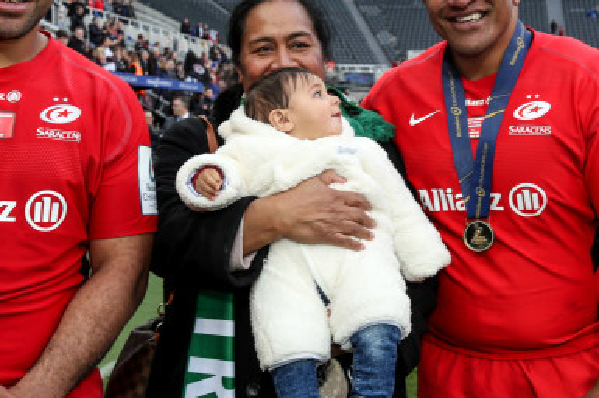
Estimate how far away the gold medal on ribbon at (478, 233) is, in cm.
185.8
